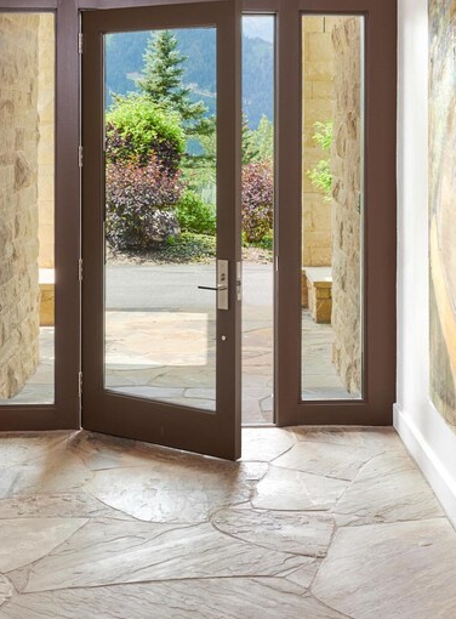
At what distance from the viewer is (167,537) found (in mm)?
4171

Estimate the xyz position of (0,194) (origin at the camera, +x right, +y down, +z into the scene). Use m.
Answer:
(-1.22, -0.61, 5.72)

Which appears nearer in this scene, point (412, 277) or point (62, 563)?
point (62, 563)

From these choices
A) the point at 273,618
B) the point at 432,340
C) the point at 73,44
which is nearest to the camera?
the point at 273,618

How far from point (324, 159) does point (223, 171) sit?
101cm

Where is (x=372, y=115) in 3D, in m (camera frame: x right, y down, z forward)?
(0.77, -1.02, 5.54)

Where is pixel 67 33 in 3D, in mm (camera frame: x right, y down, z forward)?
(-834, -1430, 5465)

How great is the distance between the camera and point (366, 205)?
5610 mm

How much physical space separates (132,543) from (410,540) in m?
1.06

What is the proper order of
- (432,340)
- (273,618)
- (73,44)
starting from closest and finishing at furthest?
(273,618), (432,340), (73,44)

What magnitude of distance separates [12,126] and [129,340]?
1.35 meters

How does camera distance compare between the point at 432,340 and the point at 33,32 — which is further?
the point at 33,32

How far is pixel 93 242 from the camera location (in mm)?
5489

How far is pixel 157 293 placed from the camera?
5348 mm

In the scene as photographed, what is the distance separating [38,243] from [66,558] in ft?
8.80

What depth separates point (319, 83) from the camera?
576 centimetres

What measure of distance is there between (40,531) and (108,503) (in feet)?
1.29

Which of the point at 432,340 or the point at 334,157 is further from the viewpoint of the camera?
the point at 334,157

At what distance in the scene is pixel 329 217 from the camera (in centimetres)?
595

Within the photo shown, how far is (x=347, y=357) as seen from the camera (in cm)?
584

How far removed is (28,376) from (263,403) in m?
1.33

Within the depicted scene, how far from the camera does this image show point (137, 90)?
5291mm

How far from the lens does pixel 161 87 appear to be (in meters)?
5.20
